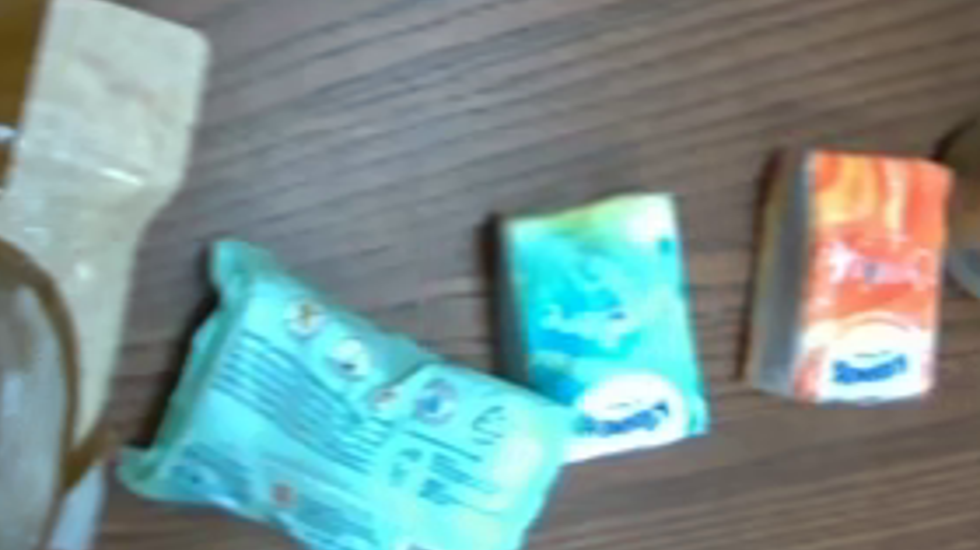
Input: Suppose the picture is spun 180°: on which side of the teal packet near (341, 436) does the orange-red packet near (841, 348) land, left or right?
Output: left
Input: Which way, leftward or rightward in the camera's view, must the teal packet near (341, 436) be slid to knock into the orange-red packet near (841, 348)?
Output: rightward
